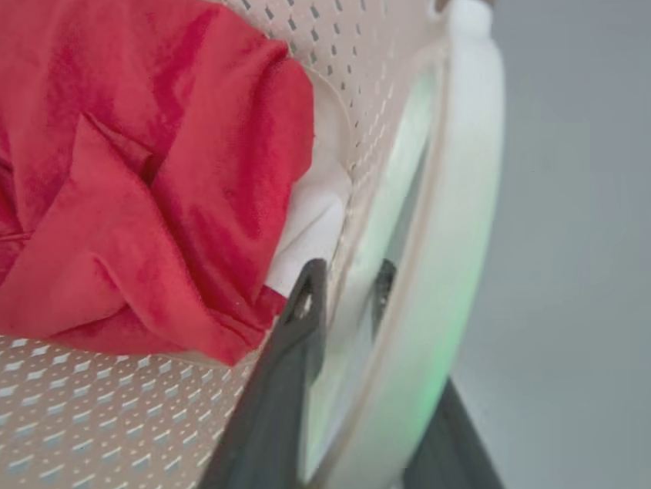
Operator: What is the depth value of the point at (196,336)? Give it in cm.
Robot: 17.3 cm
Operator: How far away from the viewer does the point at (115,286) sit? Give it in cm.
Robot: 17.0 cm
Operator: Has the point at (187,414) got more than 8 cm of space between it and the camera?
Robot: yes
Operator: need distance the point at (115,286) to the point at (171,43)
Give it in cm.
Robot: 11.9 cm
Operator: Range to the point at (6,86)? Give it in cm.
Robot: 18.7 cm
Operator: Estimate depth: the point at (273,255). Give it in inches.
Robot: 7.5 in
